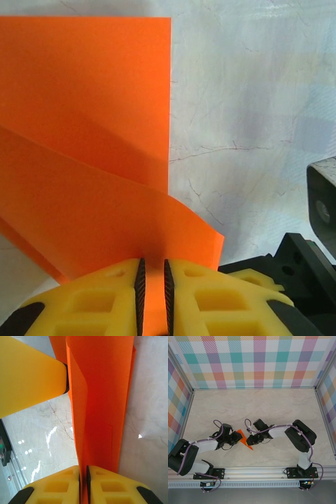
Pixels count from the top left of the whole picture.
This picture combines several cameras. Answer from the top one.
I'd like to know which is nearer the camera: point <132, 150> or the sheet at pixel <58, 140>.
the sheet at pixel <58, 140>
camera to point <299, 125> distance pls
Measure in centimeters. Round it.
25 centimeters
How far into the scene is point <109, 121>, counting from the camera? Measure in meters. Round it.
0.09 meters
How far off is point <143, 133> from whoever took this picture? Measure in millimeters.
99 millimeters
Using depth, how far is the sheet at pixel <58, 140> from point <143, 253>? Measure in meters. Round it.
0.05 meters
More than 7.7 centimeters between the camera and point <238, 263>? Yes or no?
yes
